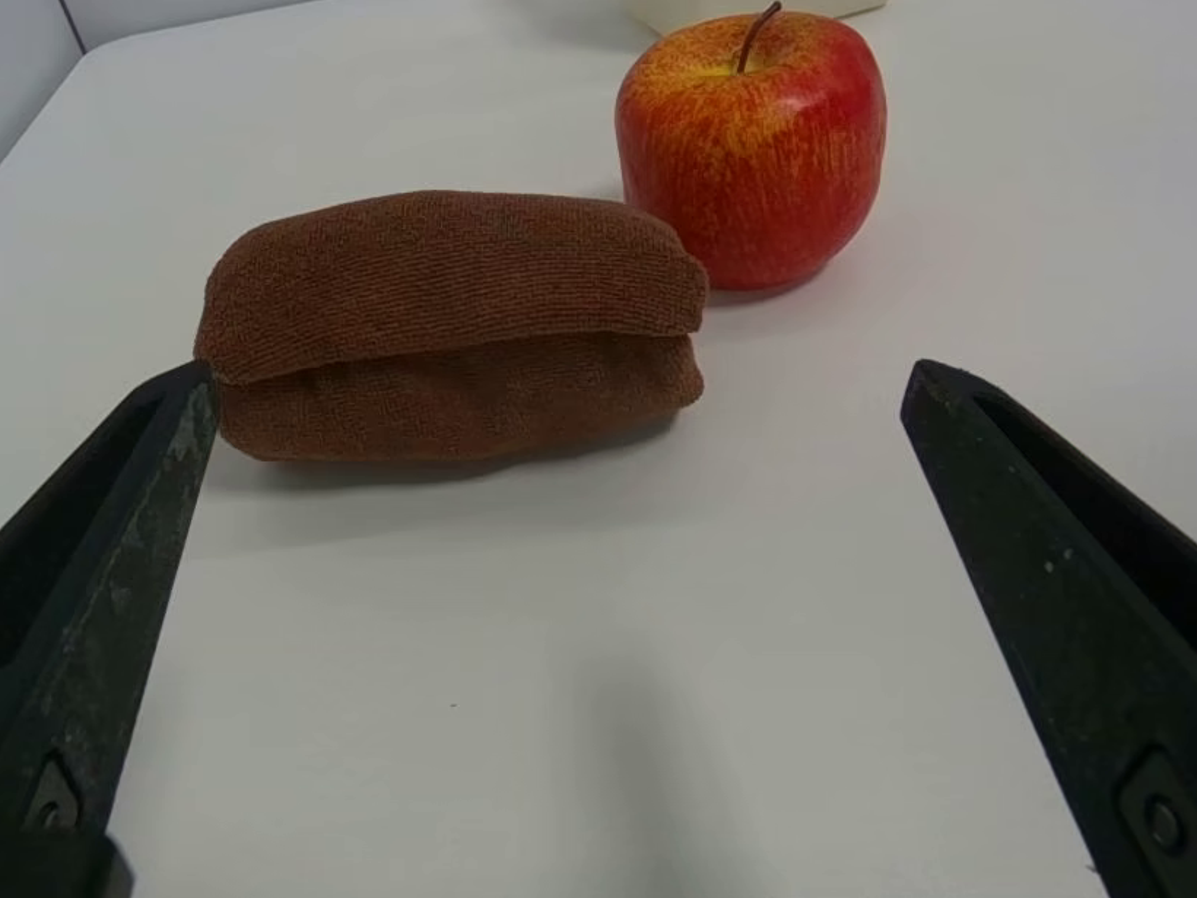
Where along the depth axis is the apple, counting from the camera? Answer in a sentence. It's about 25.0 centimetres away.
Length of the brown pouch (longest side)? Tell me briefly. close to 11.7 centimetres
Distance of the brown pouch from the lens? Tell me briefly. 21.7 centimetres or so.
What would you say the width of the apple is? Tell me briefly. Just about 7.3 centimetres.
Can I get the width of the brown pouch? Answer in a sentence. My estimate is 6.7 centimetres.
